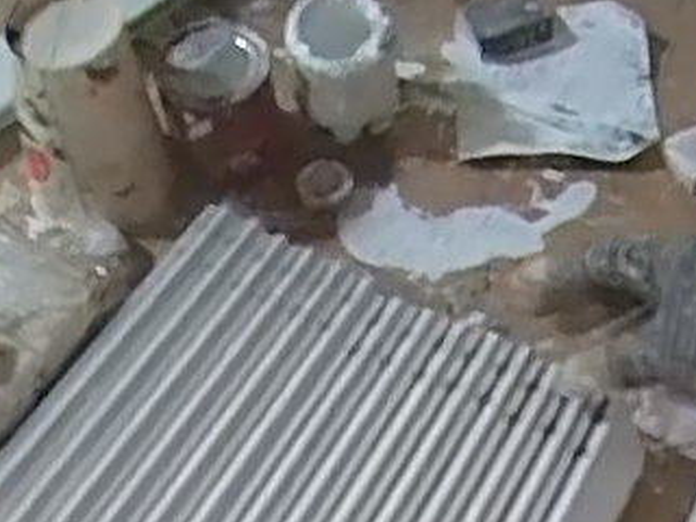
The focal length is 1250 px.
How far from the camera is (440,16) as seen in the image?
2.775ft

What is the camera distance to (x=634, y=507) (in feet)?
1.99

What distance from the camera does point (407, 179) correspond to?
73.6cm

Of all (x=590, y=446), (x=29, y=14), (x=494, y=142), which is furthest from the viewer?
(x=494, y=142)

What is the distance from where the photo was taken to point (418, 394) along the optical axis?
0.60 m

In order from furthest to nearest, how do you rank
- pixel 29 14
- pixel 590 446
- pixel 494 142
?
pixel 494 142 → pixel 29 14 → pixel 590 446

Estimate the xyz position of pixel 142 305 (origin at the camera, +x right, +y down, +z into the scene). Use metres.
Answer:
(-0.104, 0.023, 0.636)

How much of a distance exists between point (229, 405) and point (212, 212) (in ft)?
0.36

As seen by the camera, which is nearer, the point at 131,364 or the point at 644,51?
the point at 131,364

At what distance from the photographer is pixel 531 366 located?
60.1cm

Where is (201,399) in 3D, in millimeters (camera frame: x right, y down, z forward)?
(-72, 68, 618)

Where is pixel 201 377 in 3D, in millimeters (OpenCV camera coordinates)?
(-73, 58, 622)

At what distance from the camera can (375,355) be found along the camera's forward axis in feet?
2.00

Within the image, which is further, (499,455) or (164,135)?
(164,135)

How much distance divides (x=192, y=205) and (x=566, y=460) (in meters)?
0.27

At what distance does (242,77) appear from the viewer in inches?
27.70

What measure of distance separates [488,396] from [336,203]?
0.17m

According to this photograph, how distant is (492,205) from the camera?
0.73m

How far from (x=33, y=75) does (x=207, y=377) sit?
7.04 inches

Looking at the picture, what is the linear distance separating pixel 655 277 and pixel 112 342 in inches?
10.47

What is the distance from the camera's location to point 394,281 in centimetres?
70.0

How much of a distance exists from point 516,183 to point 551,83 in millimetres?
84

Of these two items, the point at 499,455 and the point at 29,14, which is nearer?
the point at 499,455
